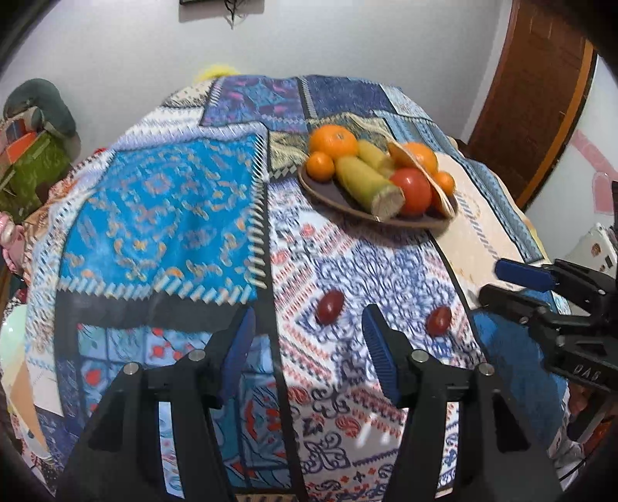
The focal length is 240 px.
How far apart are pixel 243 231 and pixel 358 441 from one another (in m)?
0.192

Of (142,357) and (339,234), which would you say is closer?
(142,357)

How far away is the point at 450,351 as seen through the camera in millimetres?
156

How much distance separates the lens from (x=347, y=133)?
27.3 cm

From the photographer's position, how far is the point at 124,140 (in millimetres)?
272

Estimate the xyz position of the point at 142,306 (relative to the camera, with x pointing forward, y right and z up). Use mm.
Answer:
(148, -131, -45)

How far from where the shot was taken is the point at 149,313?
139 mm

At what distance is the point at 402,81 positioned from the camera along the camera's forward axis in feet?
3.949

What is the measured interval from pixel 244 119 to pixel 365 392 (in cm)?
39.7

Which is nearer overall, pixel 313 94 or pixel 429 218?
pixel 429 218

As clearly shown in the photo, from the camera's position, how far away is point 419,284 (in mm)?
198

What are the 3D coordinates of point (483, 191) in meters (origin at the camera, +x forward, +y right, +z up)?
(0.311, 0.290, 0.096)

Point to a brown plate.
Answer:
(331, 197)

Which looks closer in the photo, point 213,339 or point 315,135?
point 213,339

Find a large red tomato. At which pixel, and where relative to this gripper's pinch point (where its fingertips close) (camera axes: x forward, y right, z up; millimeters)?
(413, 189), offset (73, 97, 91)

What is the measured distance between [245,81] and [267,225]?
43.1 centimetres

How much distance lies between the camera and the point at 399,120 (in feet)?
1.424

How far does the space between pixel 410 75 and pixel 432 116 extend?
1.544 ft

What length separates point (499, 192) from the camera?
12.60 inches
